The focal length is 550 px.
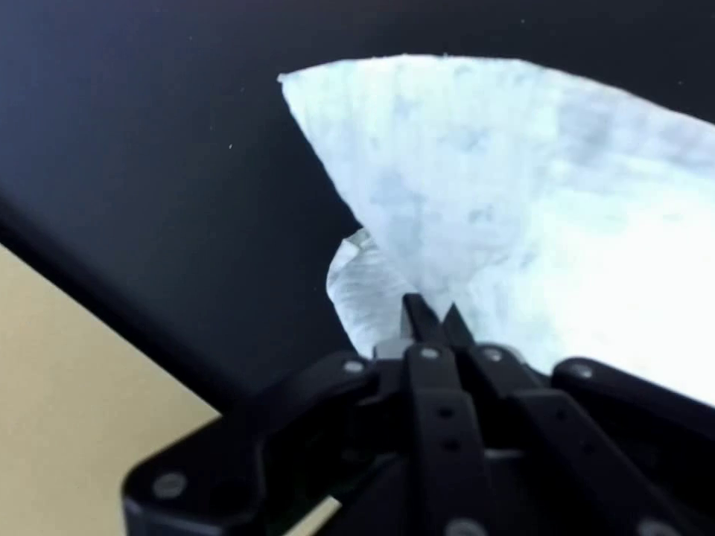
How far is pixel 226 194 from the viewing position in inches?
10.98

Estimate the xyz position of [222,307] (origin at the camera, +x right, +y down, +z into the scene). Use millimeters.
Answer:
(-77, 22, 309)

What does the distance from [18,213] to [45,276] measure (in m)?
0.036

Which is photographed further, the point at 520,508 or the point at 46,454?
the point at 46,454

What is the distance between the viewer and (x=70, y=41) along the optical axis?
0.233m

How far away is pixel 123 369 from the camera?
310 mm

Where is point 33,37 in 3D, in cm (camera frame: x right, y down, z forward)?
(-13.9, -9.9, 22.9)

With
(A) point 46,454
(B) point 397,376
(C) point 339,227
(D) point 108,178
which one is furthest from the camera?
(A) point 46,454

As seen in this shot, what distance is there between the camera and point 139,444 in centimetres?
33.7

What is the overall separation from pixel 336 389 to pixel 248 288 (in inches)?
8.02

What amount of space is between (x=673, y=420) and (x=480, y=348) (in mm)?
41

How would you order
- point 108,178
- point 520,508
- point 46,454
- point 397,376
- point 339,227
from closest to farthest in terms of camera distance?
point 520,508
point 397,376
point 108,178
point 339,227
point 46,454

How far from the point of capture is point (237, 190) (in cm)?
27.9

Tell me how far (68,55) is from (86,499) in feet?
0.901

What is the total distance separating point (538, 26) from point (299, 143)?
0.131 metres

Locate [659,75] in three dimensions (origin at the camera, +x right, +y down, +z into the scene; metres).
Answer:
(0.161, -0.103, 0.302)

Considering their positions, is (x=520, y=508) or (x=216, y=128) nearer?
(x=520, y=508)

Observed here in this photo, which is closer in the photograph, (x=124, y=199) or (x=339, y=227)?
(x=124, y=199)

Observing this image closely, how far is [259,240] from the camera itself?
295 mm

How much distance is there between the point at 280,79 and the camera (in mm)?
256

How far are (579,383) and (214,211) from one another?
0.691 feet

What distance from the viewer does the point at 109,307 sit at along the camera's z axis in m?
0.293

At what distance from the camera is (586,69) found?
291 mm
